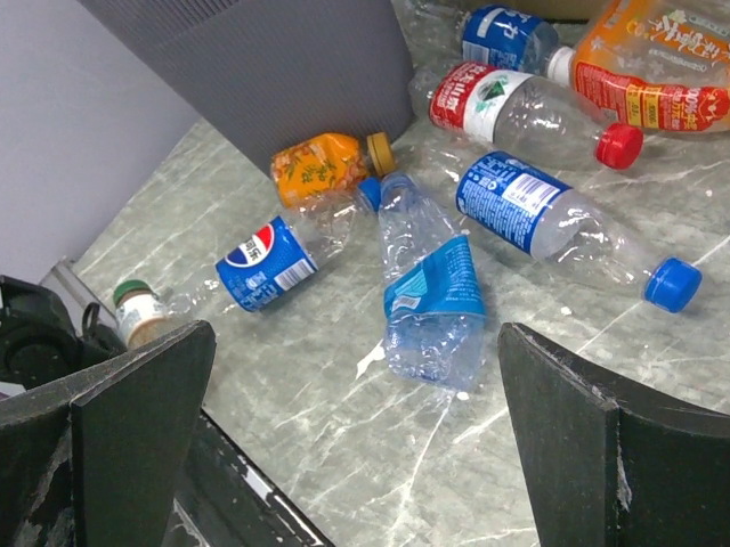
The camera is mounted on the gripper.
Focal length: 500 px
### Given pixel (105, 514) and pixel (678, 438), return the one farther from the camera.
Pixel (105, 514).

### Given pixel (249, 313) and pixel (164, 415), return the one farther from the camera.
Pixel (249, 313).

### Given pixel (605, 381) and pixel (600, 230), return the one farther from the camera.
Pixel (600, 230).

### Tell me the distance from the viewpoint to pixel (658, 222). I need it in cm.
34.8 centimeters.

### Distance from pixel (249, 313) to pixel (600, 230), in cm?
32.4 centimeters.

